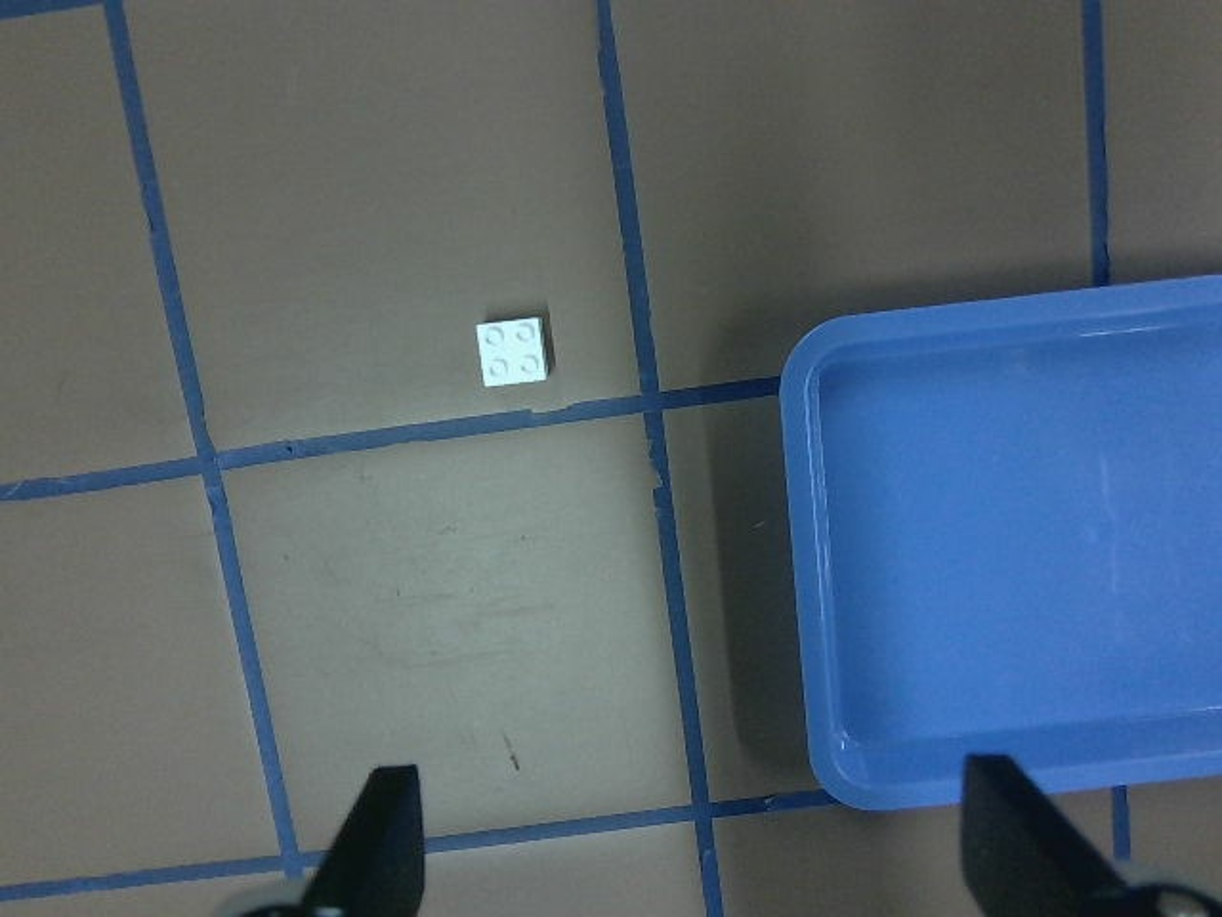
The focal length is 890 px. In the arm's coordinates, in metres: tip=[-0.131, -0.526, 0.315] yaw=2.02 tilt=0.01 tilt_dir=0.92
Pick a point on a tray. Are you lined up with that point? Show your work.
Tray: pixel (1012, 554)
Spot straight below the gripper: (640, 495)
Gap right in the image ≈ 0.204 m
Gap up in the image ≈ -0.036 m
Image right, in the arm's axes = (cos(yaw), sin(yaw)) = (cos(2.02), sin(2.02)) = (-0.434, 0.901)
Image up, in the arm's axes = (-sin(yaw), cos(yaw)) = (-0.901, -0.434)
Move = gap right × image right + gap up × image up = 0.204 × (-0.434, 0.901) + (-0.036) × (-0.901, -0.434) = (-0.056, 0.199) m
New position = tip + move = (-0.131, -0.526) + (-0.056, 0.199) = (-0.187, -0.327) m
Length of the move = √((-0.056)² + 0.199²) = 0.207 m
Lined up (within 0.02 m)? 0.207 ≥ 0.02, so no
